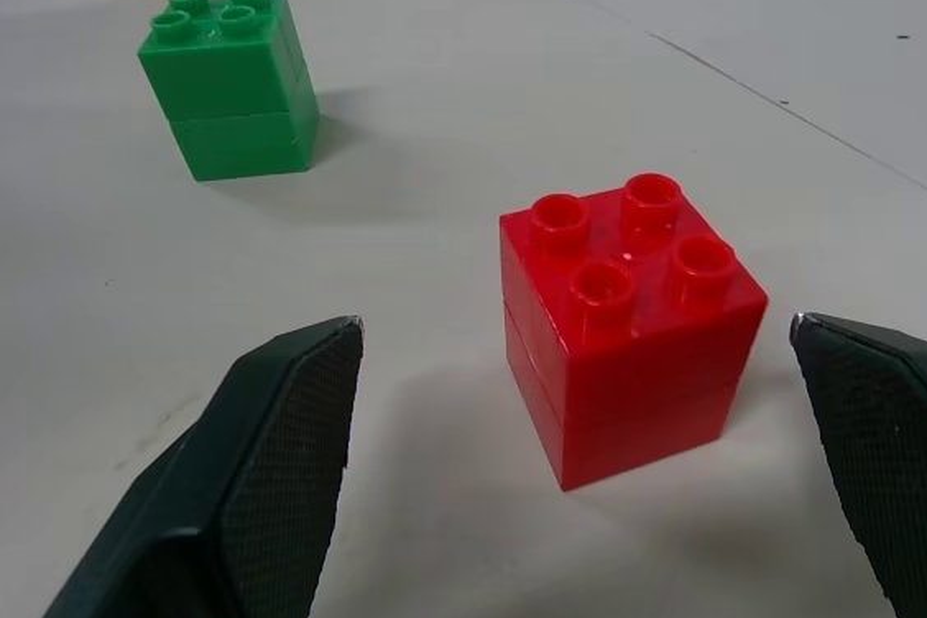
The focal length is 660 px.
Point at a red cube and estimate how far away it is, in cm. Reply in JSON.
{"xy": [633, 311], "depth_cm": 8.8}
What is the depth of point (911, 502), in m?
0.071
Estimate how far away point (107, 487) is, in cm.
10.8
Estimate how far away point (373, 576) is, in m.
0.094
